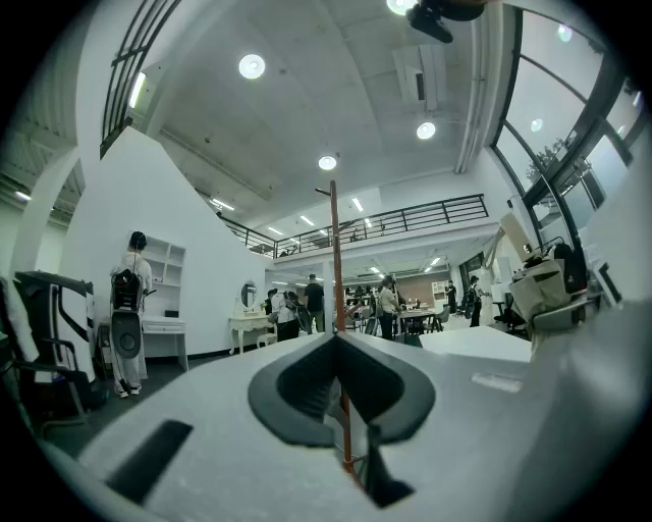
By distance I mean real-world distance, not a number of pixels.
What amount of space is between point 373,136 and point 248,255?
16.233 feet

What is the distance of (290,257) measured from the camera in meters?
5.38

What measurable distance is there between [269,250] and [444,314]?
628.1 cm

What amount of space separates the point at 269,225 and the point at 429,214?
7522 millimetres

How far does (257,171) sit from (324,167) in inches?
111.46

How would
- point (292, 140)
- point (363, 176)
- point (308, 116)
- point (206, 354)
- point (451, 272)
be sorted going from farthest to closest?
point (451, 272) → point (363, 176) → point (292, 140) → point (308, 116) → point (206, 354)

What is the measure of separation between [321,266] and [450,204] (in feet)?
15.11

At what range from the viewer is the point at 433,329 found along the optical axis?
7.136 feet

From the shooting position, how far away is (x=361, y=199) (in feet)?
21.29

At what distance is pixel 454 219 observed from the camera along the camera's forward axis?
368.2cm

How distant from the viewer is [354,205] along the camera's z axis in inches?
273.22

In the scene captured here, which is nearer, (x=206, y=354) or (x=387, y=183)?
(x=206, y=354)

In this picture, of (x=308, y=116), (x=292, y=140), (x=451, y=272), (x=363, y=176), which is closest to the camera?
(x=308, y=116)

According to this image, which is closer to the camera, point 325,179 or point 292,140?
point 292,140

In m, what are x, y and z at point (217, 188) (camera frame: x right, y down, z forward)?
(-4.869, -3.114, 5.493)

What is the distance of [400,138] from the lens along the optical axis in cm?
380.2

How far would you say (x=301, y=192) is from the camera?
6014mm

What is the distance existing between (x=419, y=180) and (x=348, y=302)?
458.5 cm

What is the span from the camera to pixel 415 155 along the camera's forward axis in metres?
4.15

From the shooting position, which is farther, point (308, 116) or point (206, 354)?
point (308, 116)

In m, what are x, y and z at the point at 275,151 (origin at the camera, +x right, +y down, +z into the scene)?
(-1.778, -3.580, 4.333)

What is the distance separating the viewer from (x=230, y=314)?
2734 millimetres

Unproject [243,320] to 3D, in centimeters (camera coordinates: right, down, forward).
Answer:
(-161.0, 115.6, 258.0)
